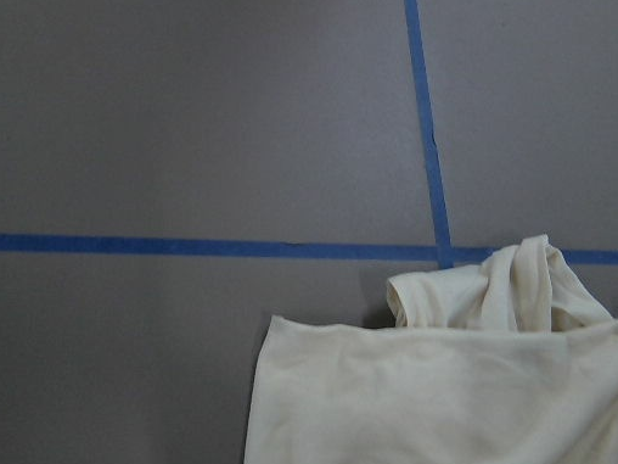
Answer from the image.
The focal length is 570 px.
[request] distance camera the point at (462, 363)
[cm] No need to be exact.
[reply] 30 centimetres.
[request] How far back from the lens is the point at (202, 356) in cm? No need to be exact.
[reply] 31 centimetres.
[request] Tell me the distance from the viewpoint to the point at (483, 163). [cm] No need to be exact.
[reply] 39 centimetres.
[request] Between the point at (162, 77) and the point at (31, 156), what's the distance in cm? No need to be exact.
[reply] 10 centimetres.
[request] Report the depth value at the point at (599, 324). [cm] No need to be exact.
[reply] 33 centimetres.
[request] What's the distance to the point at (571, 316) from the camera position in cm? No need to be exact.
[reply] 34 centimetres.
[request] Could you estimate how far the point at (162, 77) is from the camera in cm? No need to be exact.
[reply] 37 centimetres.
